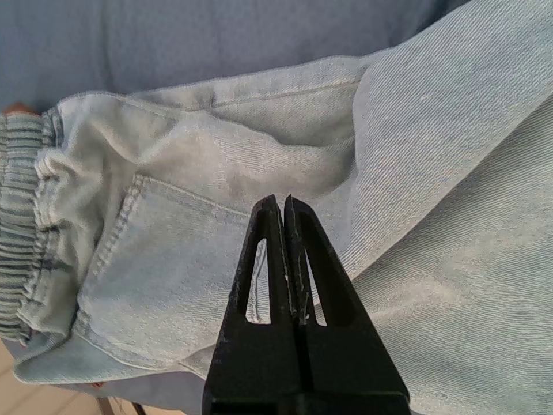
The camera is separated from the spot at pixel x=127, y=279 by 9 in.
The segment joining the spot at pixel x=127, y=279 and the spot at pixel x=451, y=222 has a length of 8 in.
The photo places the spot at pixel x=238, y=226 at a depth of 9 in.
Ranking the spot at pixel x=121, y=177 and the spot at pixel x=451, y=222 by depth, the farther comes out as the spot at pixel x=121, y=177.
